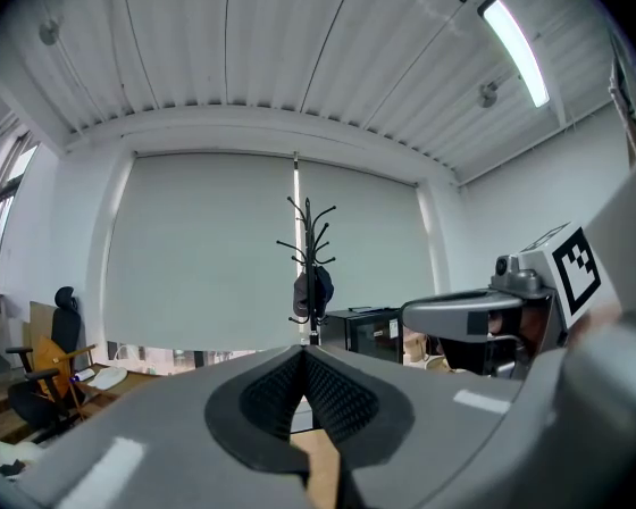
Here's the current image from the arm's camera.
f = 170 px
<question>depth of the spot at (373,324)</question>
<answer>0.88 m</answer>
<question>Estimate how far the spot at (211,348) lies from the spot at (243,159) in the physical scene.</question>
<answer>1.74 m</answer>
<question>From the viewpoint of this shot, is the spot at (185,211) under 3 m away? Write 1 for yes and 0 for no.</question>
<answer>1</answer>
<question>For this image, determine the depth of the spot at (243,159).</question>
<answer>1.52 m</answer>
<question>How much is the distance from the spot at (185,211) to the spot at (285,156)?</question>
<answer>1.13 m</answer>
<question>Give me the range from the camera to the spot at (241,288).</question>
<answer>1.26 m</answer>
